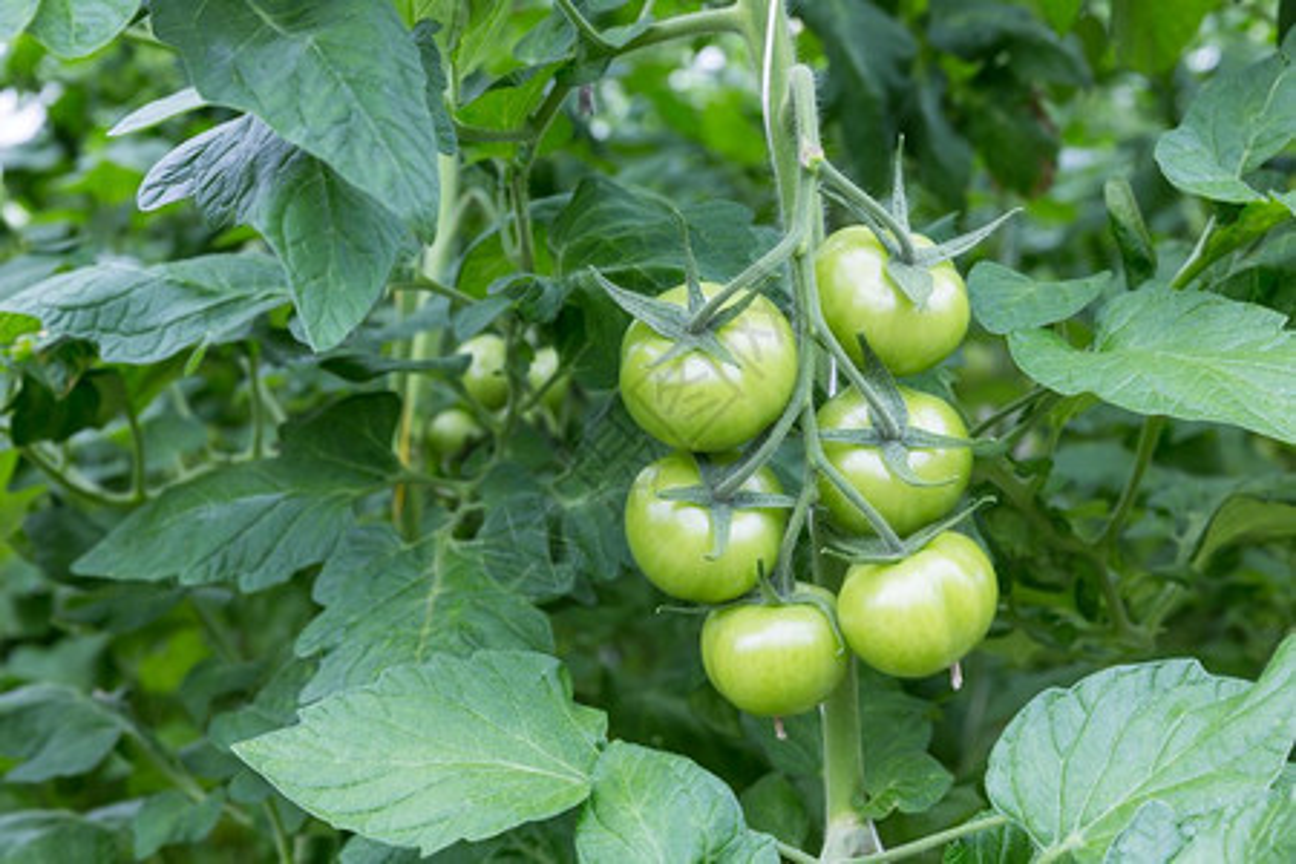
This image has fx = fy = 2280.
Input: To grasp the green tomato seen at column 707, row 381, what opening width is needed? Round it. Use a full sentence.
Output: The physical width of the green tomato seen at column 707, row 381 comes out to 6 cm.
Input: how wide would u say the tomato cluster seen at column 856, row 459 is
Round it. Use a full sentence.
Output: The tomato cluster seen at column 856, row 459 has a width of 11 cm.
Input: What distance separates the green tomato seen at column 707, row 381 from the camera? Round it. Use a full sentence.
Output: The distance between the lens and the green tomato seen at column 707, row 381 is 74 cm.
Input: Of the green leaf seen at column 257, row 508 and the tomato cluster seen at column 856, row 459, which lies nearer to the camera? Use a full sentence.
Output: Weighing the green leaf seen at column 257, row 508 against the tomato cluster seen at column 856, row 459 for camera distance, the nearer is the tomato cluster.
